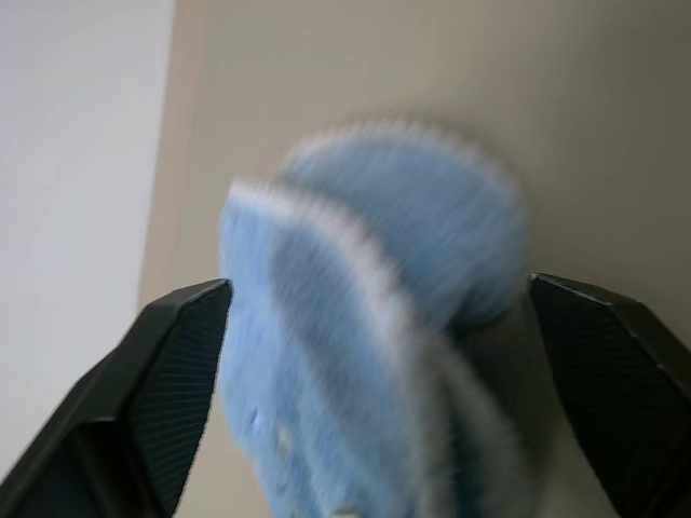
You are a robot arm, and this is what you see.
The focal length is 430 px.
Along the viewing direction, how far away is the towel near (x=377, y=269)? A rough figure will do.
=> 9 cm
Depth of pixel (x=135, y=338) from the viewer? A rough figure will do.
=> 7 cm
does the camera sit more than 7 cm from pixel (x=316, y=234)
=> yes
pixel (x=265, y=271) vs pixel (x=481, y=203), which is further away
=> pixel (x=265, y=271)
camera to pixel (x=268, y=384) distance pls
A rough figure will do.
=> 13 cm
